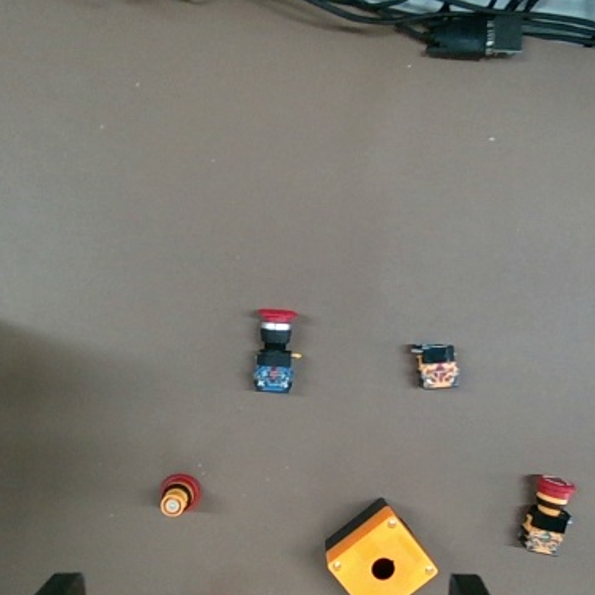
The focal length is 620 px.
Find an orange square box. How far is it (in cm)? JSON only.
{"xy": [375, 556], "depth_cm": 56.6}
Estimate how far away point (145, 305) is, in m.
0.60
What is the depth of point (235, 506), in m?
0.62
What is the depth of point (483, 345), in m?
0.62
